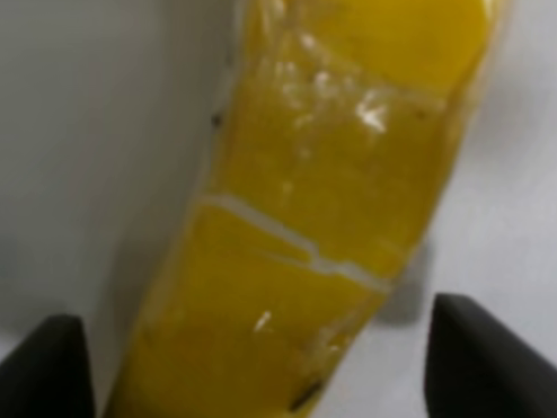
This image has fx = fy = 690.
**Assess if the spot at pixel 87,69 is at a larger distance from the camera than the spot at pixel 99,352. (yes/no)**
No

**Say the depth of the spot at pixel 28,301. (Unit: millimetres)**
127

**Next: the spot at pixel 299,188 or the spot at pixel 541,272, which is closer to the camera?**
spot at pixel 299,188

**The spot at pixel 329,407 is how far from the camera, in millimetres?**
147

